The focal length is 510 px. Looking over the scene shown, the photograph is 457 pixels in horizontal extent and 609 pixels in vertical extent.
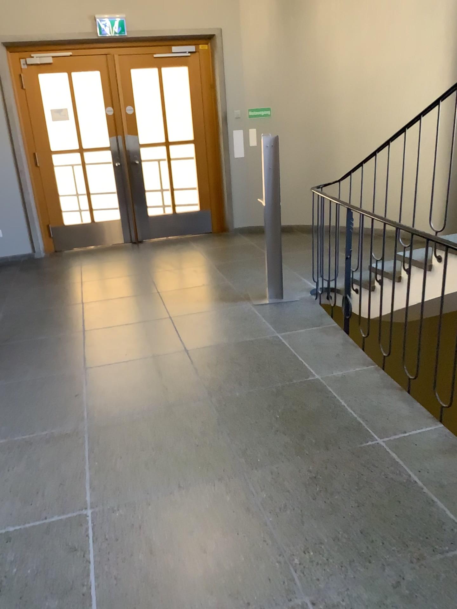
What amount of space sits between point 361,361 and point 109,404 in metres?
1.57

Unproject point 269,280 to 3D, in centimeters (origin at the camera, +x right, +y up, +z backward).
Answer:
(35, 14, -432)

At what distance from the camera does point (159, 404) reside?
2.91 m

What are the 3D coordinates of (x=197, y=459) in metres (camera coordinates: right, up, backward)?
(-0.14, -0.77, -2.43)

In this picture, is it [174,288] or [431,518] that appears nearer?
[431,518]

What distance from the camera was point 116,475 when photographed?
2.34m

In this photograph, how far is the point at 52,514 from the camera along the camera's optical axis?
215cm

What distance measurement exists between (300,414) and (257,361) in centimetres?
67

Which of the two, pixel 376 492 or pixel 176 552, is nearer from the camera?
pixel 176 552

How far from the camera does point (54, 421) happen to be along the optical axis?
110 inches

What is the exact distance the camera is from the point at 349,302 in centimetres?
357

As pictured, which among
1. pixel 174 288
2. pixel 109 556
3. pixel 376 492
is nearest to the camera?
pixel 109 556

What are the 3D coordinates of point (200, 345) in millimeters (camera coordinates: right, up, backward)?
(-196, -336, -3629)

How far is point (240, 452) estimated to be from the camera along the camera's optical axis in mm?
2461

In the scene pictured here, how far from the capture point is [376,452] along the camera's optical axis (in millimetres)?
2393

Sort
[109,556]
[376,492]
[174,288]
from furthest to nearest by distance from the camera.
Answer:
[174,288]
[376,492]
[109,556]

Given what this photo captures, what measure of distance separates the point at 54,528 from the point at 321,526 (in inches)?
42.2

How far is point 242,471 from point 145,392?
3.08ft

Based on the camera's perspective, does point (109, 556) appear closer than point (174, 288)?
Yes

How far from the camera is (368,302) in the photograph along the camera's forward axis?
3.34m

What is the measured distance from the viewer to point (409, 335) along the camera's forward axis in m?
2.83

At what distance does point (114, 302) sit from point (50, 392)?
1575 mm

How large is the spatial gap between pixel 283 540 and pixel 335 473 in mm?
452
